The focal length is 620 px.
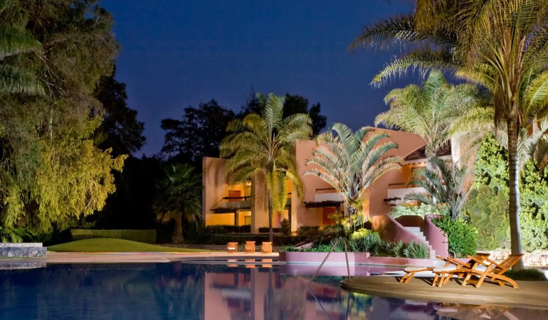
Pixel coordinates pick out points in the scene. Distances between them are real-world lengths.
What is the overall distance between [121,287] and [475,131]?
18717mm

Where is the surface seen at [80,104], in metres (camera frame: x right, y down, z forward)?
(-8.66, -2.46, 27.63)

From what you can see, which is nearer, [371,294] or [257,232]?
[371,294]

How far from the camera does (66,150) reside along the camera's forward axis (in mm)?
30087

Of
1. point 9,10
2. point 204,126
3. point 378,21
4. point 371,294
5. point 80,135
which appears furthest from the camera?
point 204,126

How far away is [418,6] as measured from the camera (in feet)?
39.0

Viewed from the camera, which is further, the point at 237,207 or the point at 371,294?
the point at 237,207

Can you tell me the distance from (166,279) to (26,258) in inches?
457

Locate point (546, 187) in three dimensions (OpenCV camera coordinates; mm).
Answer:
(9452, 969, 21852)

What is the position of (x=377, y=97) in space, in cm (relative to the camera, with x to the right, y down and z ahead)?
(1018, -621, 6169)

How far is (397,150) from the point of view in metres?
37.3

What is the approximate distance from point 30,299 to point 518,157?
18682 millimetres

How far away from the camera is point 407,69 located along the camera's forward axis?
16.0 meters

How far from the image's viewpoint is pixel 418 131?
3046cm

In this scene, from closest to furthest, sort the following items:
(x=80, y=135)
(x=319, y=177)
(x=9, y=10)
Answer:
(x=9, y=10)
(x=80, y=135)
(x=319, y=177)

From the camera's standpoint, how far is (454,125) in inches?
962

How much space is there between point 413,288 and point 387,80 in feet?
21.5

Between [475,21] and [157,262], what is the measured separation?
16100 millimetres

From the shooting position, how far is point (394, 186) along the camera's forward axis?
119 feet

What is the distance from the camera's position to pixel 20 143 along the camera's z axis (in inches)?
1049

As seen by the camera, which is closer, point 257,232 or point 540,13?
point 540,13

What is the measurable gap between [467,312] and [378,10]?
9.09 m

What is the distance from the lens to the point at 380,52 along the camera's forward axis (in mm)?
15499
